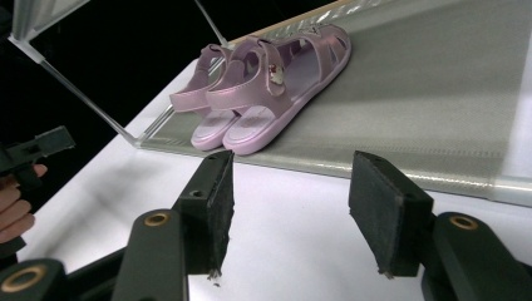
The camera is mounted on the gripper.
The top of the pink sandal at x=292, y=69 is 0.065 m above the work surface.
